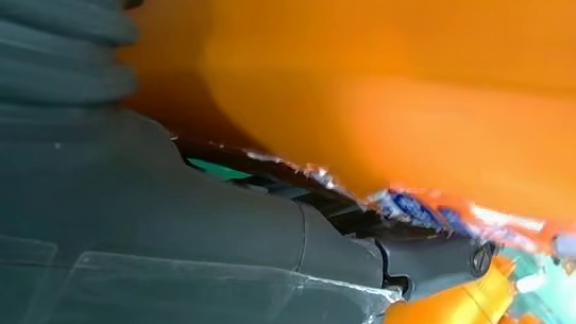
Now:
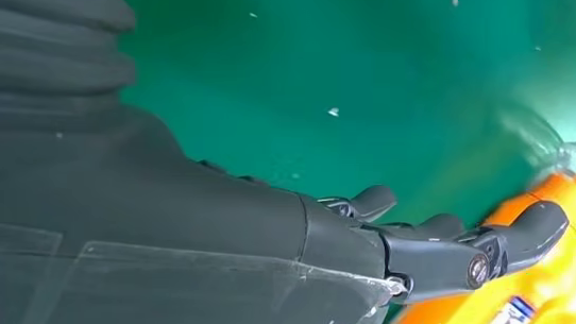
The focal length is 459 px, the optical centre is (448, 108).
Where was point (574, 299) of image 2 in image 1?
out of view
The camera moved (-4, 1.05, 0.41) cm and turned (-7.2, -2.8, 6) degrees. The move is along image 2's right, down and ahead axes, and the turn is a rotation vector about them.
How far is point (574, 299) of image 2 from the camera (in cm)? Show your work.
Match in image 1: out of view, so can't triangulate
Estimated depth ≈ 40.2 cm
